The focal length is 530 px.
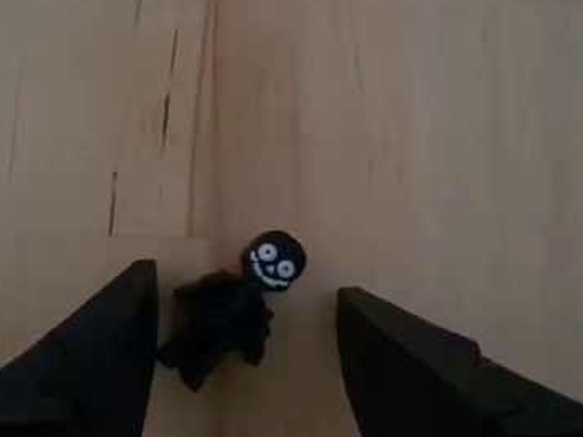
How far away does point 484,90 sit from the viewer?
12.4 centimetres

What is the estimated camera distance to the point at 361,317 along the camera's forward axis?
0.10 meters

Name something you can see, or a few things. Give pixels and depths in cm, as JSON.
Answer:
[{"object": "black trinket", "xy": [234, 315], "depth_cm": 9.6}]

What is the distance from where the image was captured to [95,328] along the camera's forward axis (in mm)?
76

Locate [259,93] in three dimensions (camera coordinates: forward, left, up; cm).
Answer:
(11.0, 0.7, 2.6)

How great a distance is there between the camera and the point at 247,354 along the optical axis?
0.321 ft

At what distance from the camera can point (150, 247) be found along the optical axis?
0.10 metres

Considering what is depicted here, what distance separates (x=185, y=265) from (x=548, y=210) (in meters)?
0.08

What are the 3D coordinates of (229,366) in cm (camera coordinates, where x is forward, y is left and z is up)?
(10.0, 1.2, -2.8)

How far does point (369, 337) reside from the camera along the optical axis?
0.304 feet

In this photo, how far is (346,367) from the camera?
0.342 feet

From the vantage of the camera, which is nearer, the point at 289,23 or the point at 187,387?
the point at 187,387

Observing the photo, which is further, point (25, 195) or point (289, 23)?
point (289, 23)

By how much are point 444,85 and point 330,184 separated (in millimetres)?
36

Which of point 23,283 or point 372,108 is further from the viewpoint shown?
point 372,108

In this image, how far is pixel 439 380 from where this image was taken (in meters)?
0.07

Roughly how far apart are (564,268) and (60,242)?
10.6 centimetres
